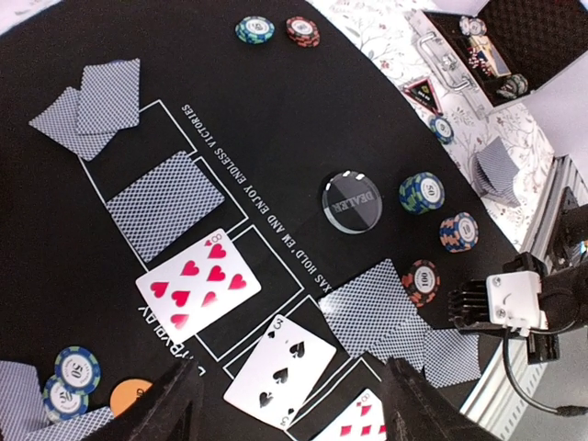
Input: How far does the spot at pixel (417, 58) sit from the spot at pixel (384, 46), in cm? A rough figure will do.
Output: 6 cm
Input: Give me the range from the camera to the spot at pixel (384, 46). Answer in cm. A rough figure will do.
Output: 39 cm
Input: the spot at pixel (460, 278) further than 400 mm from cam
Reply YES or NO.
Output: NO
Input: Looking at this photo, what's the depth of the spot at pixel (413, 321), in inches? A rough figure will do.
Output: 11 in
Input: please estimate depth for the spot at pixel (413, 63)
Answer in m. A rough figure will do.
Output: 0.40 m
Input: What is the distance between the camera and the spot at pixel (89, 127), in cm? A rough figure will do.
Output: 24 cm
